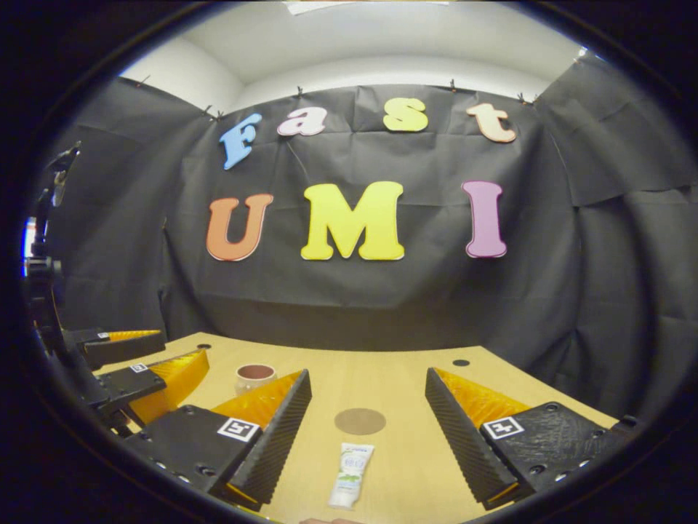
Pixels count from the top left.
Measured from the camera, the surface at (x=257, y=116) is 927 millimetres away.
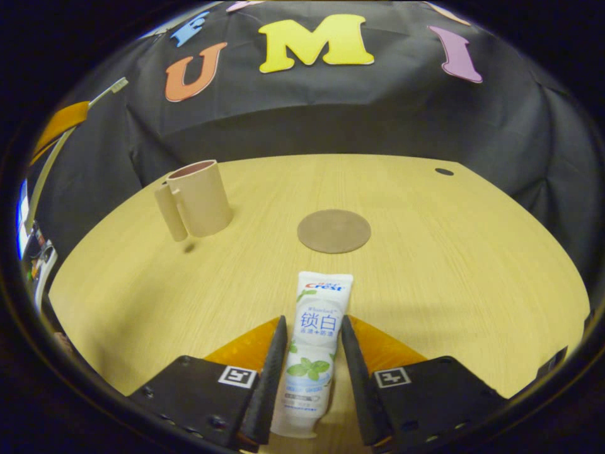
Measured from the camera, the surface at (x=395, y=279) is 177 millimetres away.
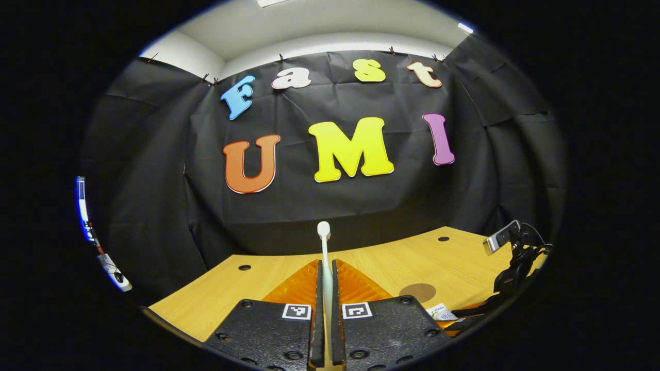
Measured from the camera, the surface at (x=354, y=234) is 624 millimetres away.
